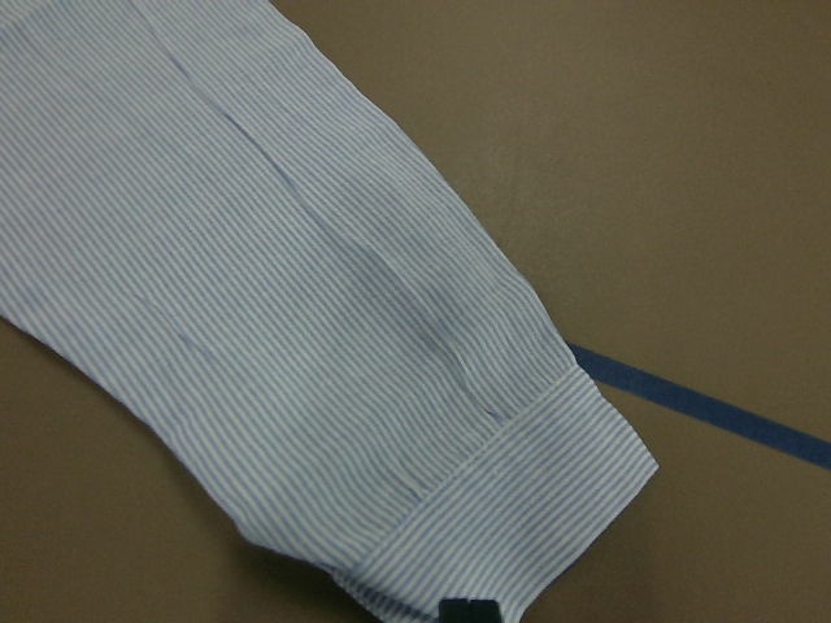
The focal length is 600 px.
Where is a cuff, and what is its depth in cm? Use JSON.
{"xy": [523, 506], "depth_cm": 18.4}
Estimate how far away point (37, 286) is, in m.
0.195
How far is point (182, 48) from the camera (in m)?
0.242
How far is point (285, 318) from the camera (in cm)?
20.2
